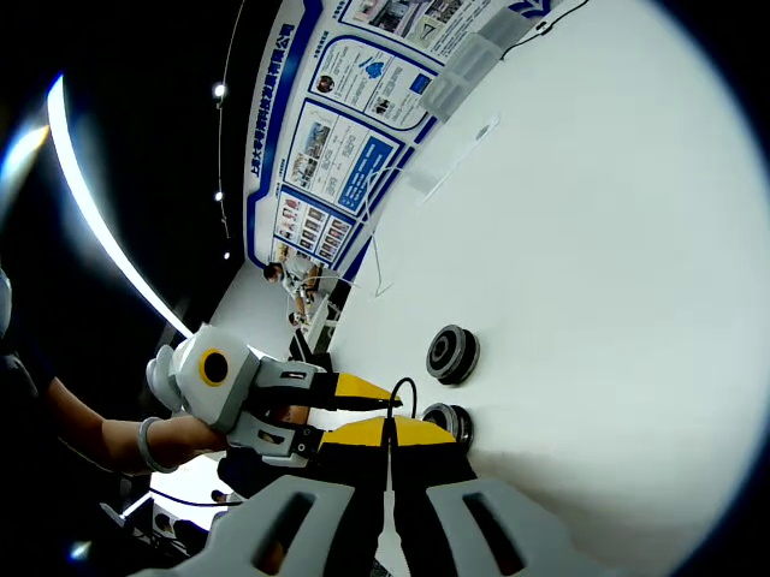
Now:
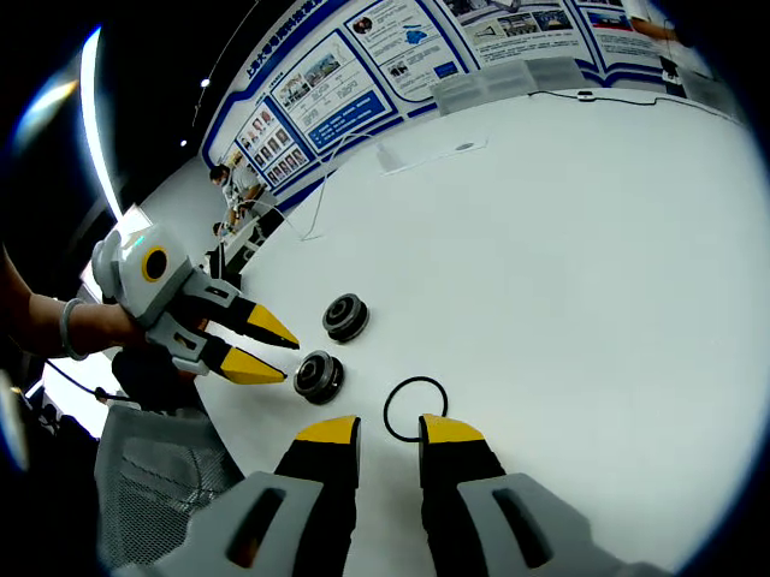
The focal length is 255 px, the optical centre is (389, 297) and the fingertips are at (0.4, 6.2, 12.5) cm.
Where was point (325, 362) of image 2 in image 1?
[446, 415]
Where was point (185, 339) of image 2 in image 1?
[271, 435]
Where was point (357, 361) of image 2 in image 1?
[484, 399]
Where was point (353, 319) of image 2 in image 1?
[461, 353]
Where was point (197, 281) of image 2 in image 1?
[269, 371]
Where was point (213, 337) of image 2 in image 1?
[302, 426]
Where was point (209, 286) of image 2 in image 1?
[283, 372]
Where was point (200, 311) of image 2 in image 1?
[281, 401]
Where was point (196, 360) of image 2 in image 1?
[288, 454]
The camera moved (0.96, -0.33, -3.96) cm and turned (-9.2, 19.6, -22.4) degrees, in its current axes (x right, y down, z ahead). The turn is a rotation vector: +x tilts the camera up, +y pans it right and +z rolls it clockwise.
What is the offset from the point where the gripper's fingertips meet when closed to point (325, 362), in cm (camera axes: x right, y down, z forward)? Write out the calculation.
Same point in image 1: (446, 415)
Lens distortion: small
Corrected for the turn = (446, 415) rotated by (9.2, -19.6, 22.4) degrees = (320, 365)
Shift in x = 320 - 325 = -5 px, too small to triangulate
Depth by eye ~ 19.0 cm
Right of the camera ~ -5.0 cm
Down from the camera ~ 5.1 cm
From the fingertips = (right, down, depth) - fingertips = (-5.0, 5.1, 19.0) - (0.4, 6.2, 12.5) = (-5.4, -1.1, 6.5) cm
Would closing now pinch that exact spot? no
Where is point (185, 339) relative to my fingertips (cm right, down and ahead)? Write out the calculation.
Same point in image 1: (271, 435)
Lens distortion: too large to triangulate
Depth by eye ~ 15.3 cm
Right of the camera ~ -16.3 cm
Down from the camera ~ 3.4 cm
From the fingertips = (right, down, depth) - fingertips = (-16.3, 3.4, 15.3) - (0.4, 6.2, 12.5) = (-16.7, -2.8, 2.8) cm
Would closing now pinch that exact spot? no
